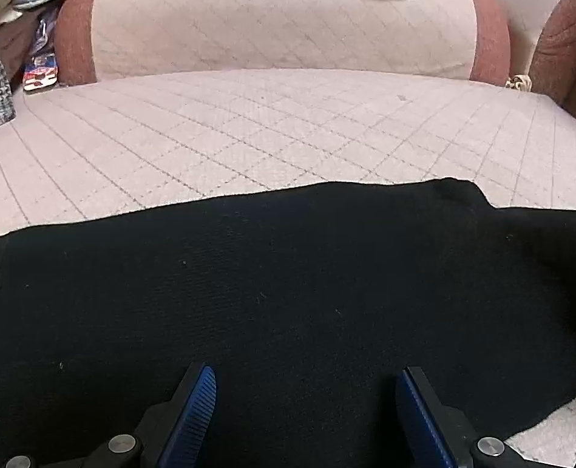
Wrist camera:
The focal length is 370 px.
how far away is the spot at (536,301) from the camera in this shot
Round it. I'd say 14 cm.
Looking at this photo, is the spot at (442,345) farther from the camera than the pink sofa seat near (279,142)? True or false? false
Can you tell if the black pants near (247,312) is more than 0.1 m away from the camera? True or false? true
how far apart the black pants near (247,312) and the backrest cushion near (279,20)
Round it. Just about 51 cm.
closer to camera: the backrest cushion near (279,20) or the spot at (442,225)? That would be the spot at (442,225).
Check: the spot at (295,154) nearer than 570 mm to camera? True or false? true
